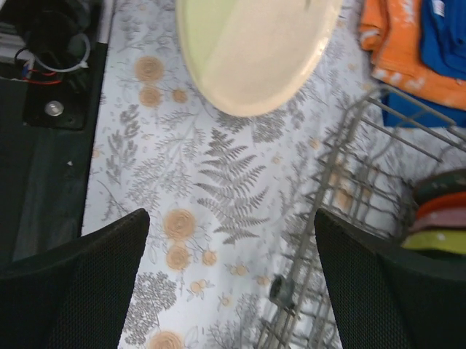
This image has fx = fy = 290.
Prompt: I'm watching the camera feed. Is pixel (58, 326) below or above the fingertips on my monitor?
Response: below

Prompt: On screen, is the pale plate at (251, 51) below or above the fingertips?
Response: above

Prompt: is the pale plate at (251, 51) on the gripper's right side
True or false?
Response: true

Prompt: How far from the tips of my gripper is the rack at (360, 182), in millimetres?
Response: about 333 mm

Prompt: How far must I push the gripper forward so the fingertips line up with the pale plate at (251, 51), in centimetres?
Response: about 17.2 cm

